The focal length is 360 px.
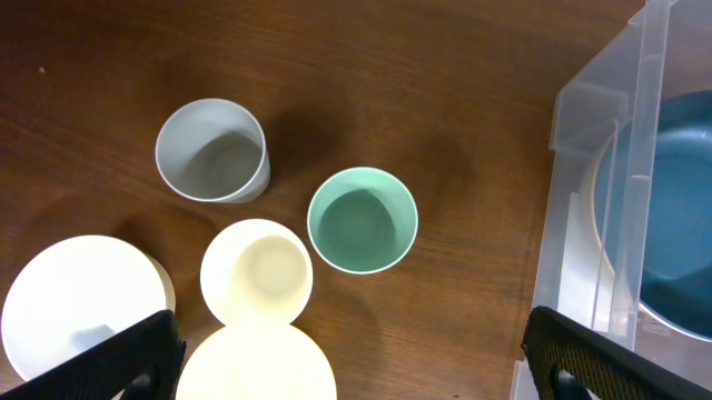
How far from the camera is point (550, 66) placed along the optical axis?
1.227 feet

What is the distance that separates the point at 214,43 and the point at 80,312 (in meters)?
0.279

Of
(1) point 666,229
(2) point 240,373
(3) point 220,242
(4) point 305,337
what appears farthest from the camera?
(1) point 666,229

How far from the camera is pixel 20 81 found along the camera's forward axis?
1.138ft

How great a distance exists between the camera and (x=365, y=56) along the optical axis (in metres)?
0.367

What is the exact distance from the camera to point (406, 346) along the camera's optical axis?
0.325 meters

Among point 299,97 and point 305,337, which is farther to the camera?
point 299,97

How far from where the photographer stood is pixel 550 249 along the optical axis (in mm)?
344

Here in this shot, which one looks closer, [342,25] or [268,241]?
[268,241]

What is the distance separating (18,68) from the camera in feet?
1.145

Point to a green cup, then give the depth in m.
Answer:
(362, 219), 0.338 m

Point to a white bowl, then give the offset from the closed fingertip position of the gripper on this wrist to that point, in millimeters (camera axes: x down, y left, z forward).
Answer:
(79, 305), offset (57, 241, 217)

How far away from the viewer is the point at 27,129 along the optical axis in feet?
1.116

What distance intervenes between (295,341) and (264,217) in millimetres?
114

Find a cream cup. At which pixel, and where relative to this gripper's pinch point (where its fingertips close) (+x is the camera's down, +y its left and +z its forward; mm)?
(255, 272), offset (31, 90, 229)

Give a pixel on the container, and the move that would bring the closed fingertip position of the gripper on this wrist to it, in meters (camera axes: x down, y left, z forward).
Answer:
[580,145], offset (-0.088, -0.216, 0.249)

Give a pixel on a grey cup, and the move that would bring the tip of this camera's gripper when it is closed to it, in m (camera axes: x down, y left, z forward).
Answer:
(211, 150), offset (-0.080, 0.130, 0.233)

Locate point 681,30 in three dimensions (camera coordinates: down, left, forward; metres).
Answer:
(-0.152, -0.288, 0.318)

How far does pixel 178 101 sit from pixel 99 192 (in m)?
0.112

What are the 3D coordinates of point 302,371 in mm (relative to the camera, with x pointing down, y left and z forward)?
(150, 48, 317)

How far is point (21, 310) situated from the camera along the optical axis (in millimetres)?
278

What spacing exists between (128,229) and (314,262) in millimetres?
173
